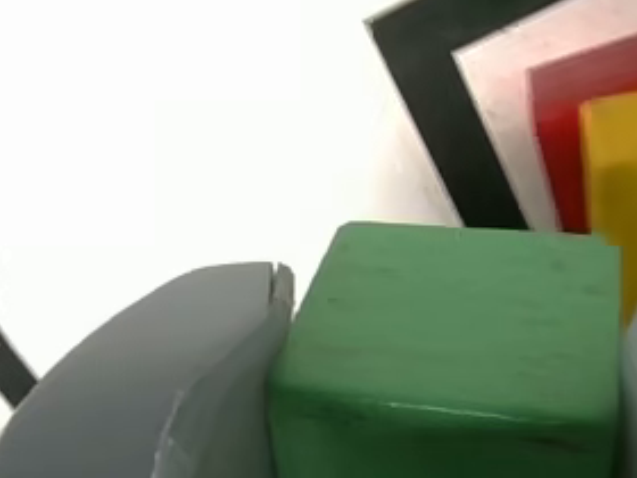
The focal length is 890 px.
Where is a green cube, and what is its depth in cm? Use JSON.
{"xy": [449, 413], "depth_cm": 9.5}
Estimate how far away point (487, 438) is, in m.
0.095
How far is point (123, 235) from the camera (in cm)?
29.4
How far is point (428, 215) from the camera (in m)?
0.269
